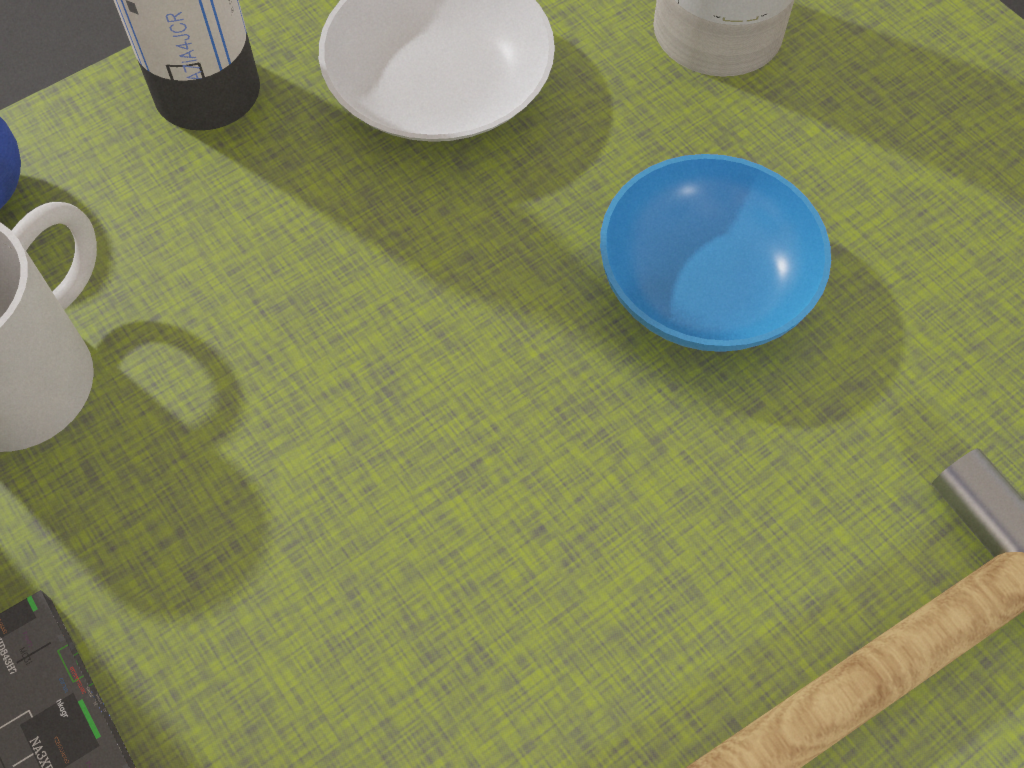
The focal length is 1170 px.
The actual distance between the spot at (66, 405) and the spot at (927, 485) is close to 40.8 centimetres.
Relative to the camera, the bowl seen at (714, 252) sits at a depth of 60.7 centimetres.
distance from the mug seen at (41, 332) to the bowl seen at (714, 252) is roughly 32.8 centimetres
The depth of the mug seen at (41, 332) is 51.4 centimetres.
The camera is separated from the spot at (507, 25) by 66.8 centimetres.
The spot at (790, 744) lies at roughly 47.2 centimetres from the camera.
